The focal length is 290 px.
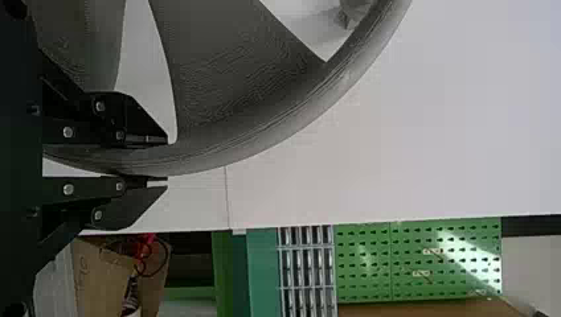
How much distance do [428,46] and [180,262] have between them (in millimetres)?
1254

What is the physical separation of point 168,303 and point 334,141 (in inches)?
41.97

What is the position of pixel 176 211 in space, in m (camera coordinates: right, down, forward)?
(-0.154, 0.075, 0.418)

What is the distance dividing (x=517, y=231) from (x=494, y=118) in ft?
4.211

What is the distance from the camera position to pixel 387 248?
4.182ft

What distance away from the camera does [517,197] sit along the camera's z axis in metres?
0.403

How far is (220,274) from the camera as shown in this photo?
0.542 meters

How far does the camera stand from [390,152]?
40.6cm

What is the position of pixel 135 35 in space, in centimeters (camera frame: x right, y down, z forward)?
(-21.3, -18.5, 41.3)

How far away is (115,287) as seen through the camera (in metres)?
0.738

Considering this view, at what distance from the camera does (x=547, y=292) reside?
1.338 m

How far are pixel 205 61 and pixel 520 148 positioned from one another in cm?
45.9

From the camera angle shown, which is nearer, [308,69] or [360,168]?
[308,69]

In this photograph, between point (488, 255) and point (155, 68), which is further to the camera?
point (488, 255)

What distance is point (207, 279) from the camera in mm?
1234

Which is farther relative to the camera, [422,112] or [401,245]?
[401,245]

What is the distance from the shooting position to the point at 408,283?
127.9cm

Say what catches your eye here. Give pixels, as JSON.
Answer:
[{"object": "wheel", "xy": [291, 115]}]
